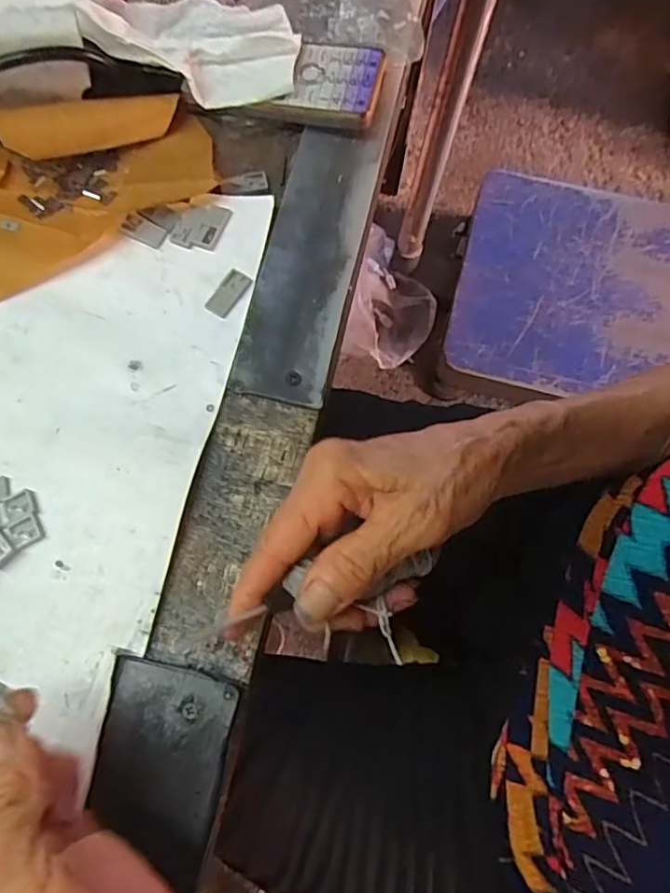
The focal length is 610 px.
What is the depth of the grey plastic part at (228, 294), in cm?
34.6
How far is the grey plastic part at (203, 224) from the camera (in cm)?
36.3
